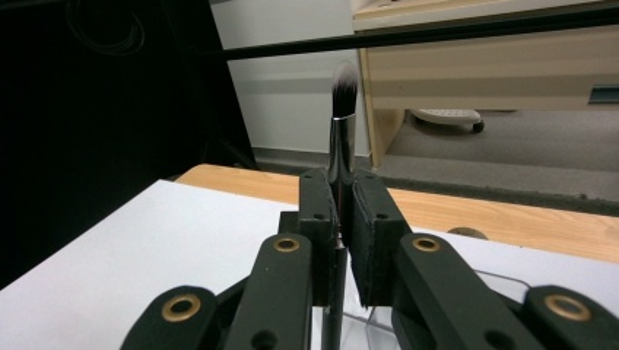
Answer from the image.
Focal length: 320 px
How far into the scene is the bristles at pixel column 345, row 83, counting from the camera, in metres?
Approximately 0.088 metres.
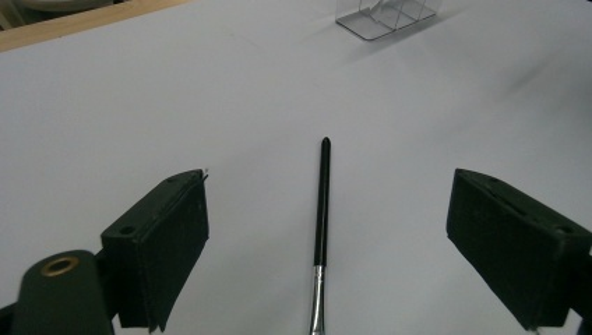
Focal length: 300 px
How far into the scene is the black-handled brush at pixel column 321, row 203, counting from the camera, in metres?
Approximately 0.198 metres.
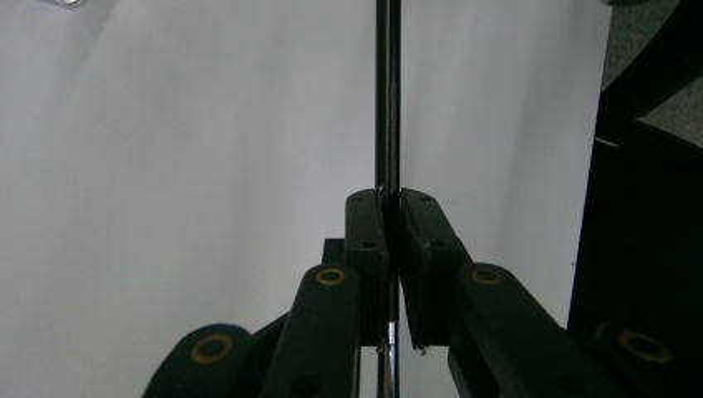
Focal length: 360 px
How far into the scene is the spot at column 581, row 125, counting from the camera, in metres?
Approximately 0.205 metres.
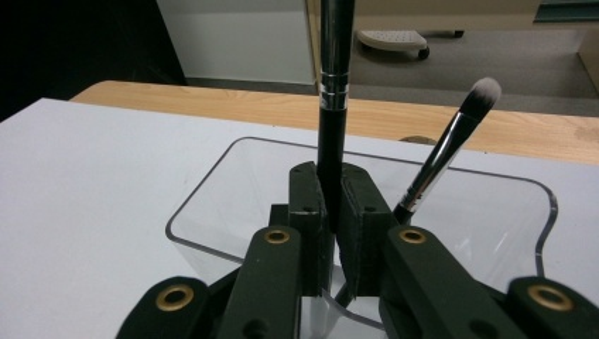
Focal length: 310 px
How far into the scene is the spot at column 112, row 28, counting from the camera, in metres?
Approximately 1.285 metres.
